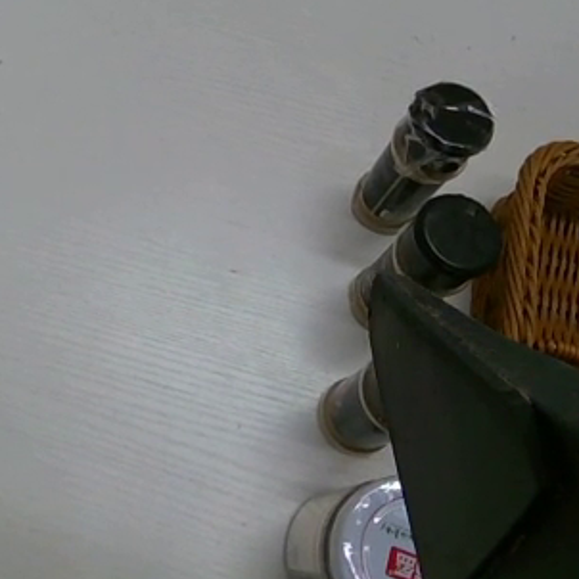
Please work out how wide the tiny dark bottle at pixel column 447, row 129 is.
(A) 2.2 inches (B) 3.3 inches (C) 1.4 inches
(C)
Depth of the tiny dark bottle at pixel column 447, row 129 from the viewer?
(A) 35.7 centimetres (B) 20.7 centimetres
(A)
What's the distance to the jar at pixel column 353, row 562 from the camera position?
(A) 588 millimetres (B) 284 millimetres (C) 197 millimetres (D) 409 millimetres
(B)
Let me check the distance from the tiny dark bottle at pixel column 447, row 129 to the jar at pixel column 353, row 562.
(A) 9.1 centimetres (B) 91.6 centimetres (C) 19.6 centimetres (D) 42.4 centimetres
(C)
